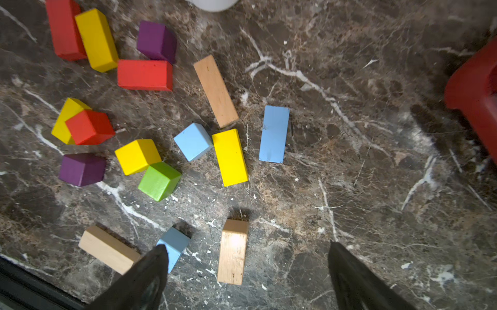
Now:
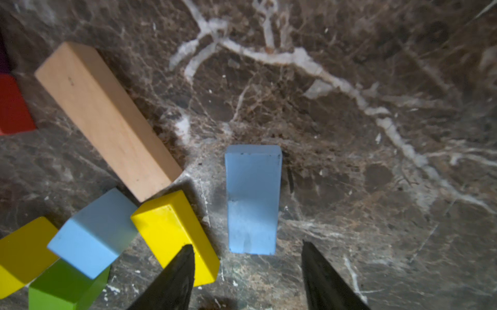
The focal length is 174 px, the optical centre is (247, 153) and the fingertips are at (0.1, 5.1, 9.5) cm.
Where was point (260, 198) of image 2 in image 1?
[278, 129]
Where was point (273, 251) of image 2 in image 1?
[281, 170]
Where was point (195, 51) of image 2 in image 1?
[256, 66]
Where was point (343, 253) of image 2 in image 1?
[318, 177]
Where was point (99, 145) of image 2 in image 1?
[209, 97]
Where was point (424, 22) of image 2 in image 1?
[345, 67]
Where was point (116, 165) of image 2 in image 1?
[214, 106]
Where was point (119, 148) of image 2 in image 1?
[218, 99]
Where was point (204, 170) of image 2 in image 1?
[250, 119]
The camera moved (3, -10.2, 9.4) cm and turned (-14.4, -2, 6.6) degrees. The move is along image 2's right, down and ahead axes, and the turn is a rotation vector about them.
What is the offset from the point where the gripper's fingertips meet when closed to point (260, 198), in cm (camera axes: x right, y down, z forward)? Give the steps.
Same point in image 1: (278, 129)
Lens distortion: small
Corrected for the turn = (278, 129) rotated by (14.4, 2, -6.6) degrees = (281, 77)
Parallax in y = 77 - 198 = -121 px
Pixels from centre = 77 - 153 = -76 px
Depth = (focal length * move down - pixels from centre * move ahead) / parallax = (174 * (-10.2) - (-76) * 9.4) / (-121) = (-1774.8 - (-714.4)) / (-121) = -1060.4 / (-121) = 8.8 cm
Right of the camera ≈ 0.6 cm
Down from the camera ≈ 2.1 cm
From the fingertips = (right, down, depth) - fingertips = (0.6, 2.1, 8.8) - (0.1, 5.1, 9.5) = (0.5, -3.0, -0.7) cm
Between the fingers? no
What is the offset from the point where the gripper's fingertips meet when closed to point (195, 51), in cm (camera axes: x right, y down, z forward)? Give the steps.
Same point in image 1: (256, 66)
Lens distortion: small
Corrected for the turn = (256, 66) rotated by (14.4, 2, -6.6) degrees = (250, 1)
Parallax in x = 250 - 195 = 55 px
Pixels from centre = 250 - 247 = 3 px
Depth = (focal length * move right - pixels from centre * move ahead) / parallax = (174 * 3 - 3 * 9.4) / 55 = (522 - 28.2) / 55 = 493.8 / 55 = 9.0 cm
Right of the camera ≈ -2.7 cm
Down from the camera ≈ -4.9 cm
From the fingertips = (right, down, depth) - fingertips = (-2.7, -4.9, 9.0) - (0.1, 5.1, 9.5) = (-2.8, -10.0, -0.5) cm
Between the fingers? no
